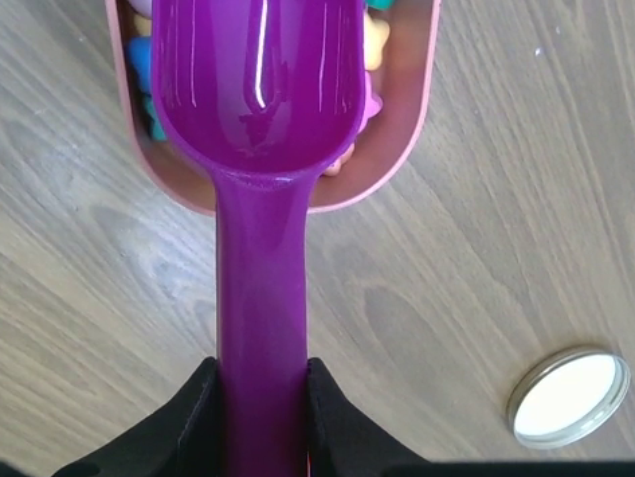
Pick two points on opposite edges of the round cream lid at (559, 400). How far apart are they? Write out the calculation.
Actual span ≈ 8.7 cm
Edge pixels: (513, 432), (623, 358)
Span in the image = √((623 − 513)² + (432 − 358)²) = 133 px
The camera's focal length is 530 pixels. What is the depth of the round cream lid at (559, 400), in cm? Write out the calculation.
Depth = focal length × actual span ÷ span in the image = 530 × 8.7 ÷ 133 = 34.7 cm
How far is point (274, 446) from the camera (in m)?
0.12
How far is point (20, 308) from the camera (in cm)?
23.6
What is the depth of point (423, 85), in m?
0.18
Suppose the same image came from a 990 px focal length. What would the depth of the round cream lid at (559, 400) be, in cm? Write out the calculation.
Depth = focal length × actual span ÷ span in the image = 990 × 8.7 ÷ 133 = 64.8 cm
